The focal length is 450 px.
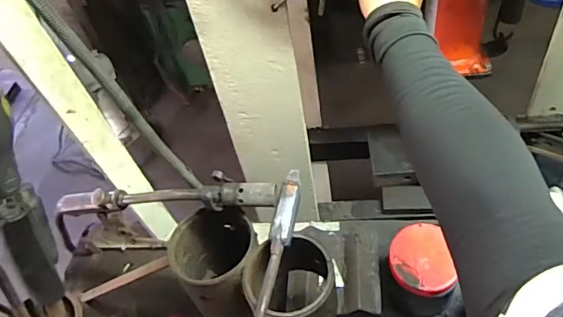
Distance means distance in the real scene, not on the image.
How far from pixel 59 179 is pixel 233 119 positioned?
169.6cm

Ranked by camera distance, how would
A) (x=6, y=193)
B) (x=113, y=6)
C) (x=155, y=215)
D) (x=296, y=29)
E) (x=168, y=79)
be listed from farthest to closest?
(x=168, y=79) > (x=113, y=6) > (x=296, y=29) > (x=155, y=215) > (x=6, y=193)

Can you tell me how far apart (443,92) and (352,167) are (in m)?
1.17

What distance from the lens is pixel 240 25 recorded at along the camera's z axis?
604 mm

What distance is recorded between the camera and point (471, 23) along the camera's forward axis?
0.69 meters

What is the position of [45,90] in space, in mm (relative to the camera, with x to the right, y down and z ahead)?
(-227, -68, 464)

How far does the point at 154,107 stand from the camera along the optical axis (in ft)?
7.51

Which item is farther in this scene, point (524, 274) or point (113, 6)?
point (113, 6)

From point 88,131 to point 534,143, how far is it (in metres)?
0.97

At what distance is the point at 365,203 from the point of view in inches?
39.83

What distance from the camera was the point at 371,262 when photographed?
600 mm

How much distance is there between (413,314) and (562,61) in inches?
28.11

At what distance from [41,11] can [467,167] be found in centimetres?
39.5

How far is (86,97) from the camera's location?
0.51 meters

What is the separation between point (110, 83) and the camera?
50.1cm

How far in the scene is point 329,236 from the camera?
632 mm

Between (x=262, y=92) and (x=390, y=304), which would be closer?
(x=390, y=304)

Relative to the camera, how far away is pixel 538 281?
0.26 m

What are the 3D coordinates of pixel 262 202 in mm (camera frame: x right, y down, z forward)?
(-17, 44, 478)

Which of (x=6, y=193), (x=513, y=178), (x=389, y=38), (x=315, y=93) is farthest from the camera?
(x=315, y=93)

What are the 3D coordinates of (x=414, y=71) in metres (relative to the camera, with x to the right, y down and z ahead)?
(0.116, -0.075, 0.376)

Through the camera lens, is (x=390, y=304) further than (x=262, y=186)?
Yes

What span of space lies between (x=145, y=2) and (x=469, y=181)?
215.6cm
